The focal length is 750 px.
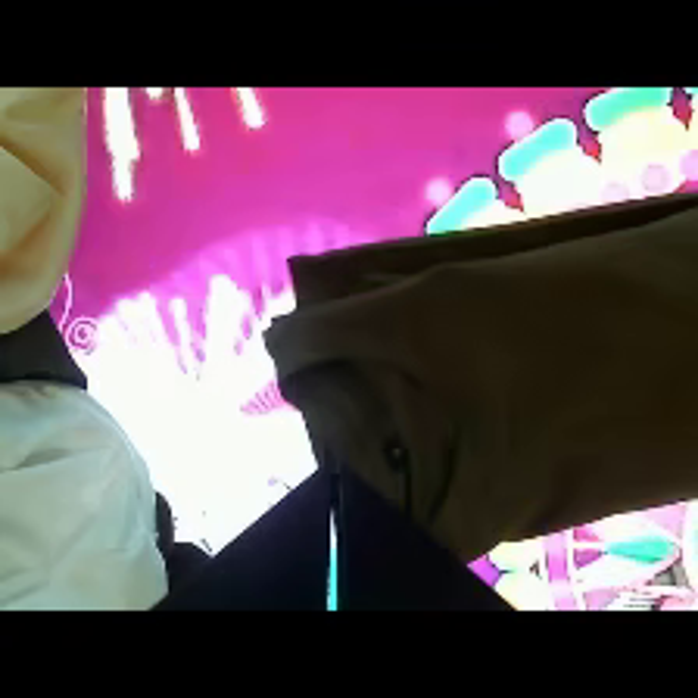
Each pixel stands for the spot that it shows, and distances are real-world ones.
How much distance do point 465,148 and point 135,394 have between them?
11.16 inches

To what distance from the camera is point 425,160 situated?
0.486 m

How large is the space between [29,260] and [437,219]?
26.3 cm

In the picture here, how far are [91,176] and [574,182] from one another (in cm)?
32.5

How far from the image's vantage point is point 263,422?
0.519 meters

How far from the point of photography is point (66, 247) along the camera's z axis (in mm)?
492

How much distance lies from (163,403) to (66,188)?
15.9 cm

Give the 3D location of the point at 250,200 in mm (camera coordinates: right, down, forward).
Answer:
(-51, -110, 510)

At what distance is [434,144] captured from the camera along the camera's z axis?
48.4cm

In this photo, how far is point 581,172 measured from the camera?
0.468 meters

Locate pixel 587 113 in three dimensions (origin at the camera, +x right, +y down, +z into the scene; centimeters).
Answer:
(16.2, -15.4, 46.4)

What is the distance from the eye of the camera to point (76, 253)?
0.535m

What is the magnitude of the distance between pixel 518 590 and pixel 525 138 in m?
0.289

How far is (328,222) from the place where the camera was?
0.501 meters

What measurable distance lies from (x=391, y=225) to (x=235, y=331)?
12.9cm

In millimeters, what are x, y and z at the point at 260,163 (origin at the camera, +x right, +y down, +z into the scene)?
(-44, -134, 506)

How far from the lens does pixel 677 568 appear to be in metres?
0.461

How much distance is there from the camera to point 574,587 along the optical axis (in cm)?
47.6
